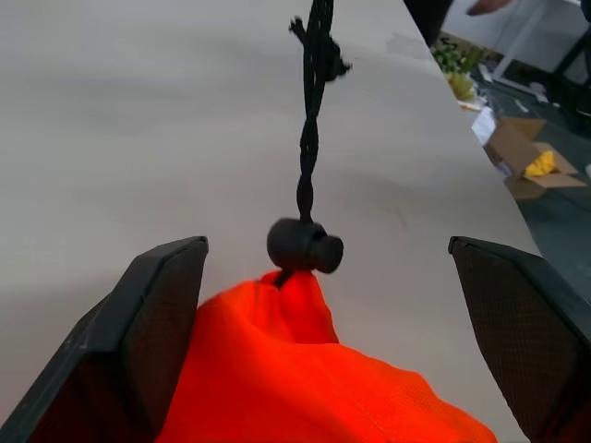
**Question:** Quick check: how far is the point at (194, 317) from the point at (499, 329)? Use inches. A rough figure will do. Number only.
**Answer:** 3

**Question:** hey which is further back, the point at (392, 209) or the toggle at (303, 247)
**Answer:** point at (392, 209)

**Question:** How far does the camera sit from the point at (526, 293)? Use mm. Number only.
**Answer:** 70

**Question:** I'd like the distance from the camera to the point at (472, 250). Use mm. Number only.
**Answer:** 92

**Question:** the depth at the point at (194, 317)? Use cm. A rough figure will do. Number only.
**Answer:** 9

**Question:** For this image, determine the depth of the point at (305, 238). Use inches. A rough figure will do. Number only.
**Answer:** 4

